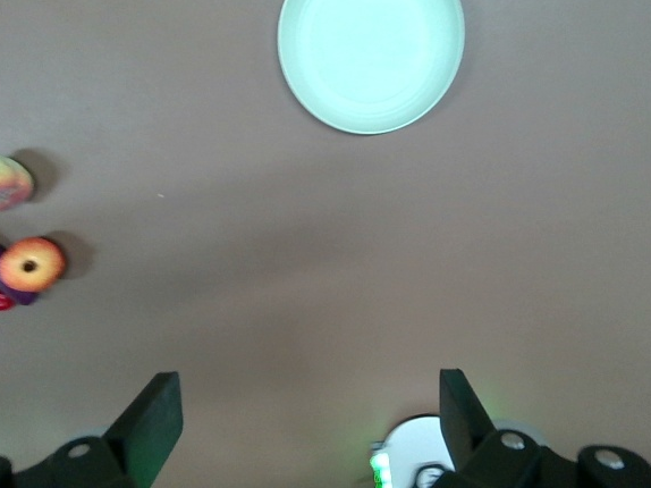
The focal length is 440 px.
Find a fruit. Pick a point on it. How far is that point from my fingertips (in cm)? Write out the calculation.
Where the fingertips would meet: at (310, 377), depth ~ 16.4 cm
Fruit: at (33, 263), depth ~ 59.2 cm
Forward = object depth - fingertip depth = 59.2 - 16.4 = 42.8 cm
Right of the fingertips ~ -40.6 cm
Down from the fingertips ~ 0.3 cm
Total distance = sqrt(forward**2 + right**2 + down**2) = sqrt(42.8**2 + (-40.6)**2 + 0.3**2) = 59.0 cm
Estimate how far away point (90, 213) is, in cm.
63.3
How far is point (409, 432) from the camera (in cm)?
70.0
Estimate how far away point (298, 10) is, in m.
0.53
